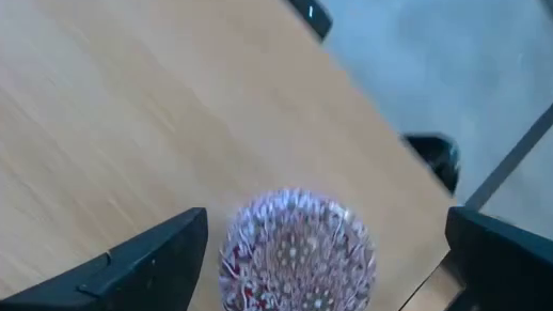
depth reading for the spot at [527, 119] - 109.8 cm
the spot at [47, 214] z-depth - 14.3 cm
estimated depth of the spot at [516, 126] - 108.8 cm
closer one (the spot at [391, 83], the spot at [83, 166]) - the spot at [83, 166]
lens-to-spot at [30, 32] distance - 14.3 cm
